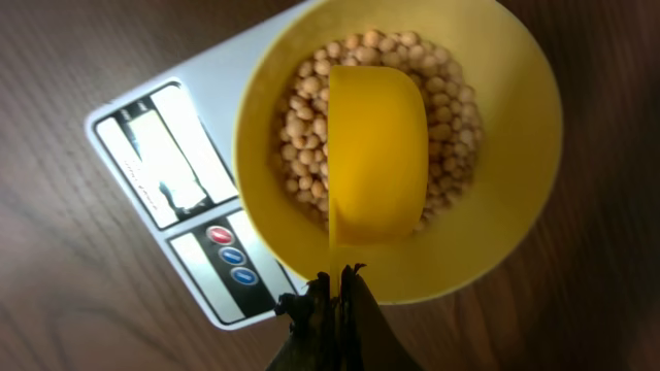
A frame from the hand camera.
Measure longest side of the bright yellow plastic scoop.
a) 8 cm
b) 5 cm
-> b
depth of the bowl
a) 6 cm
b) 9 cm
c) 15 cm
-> c
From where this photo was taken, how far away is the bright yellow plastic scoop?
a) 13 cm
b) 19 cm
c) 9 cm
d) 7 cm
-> c
